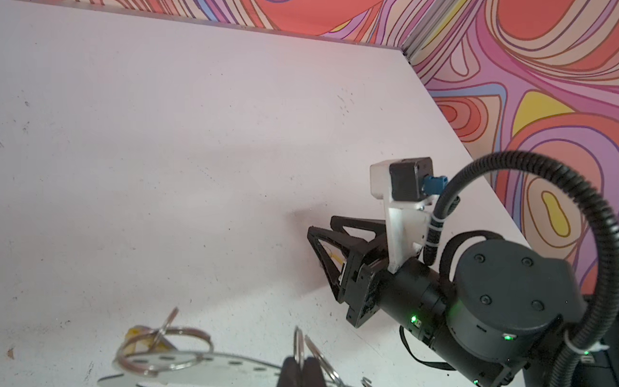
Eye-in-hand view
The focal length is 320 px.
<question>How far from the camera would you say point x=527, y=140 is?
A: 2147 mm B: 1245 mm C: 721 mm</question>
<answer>C</answer>
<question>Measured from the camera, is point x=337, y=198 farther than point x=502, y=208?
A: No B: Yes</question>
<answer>A</answer>
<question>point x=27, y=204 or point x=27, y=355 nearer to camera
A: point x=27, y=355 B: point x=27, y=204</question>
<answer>A</answer>
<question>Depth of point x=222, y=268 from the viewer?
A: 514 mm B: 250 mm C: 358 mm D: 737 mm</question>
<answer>C</answer>
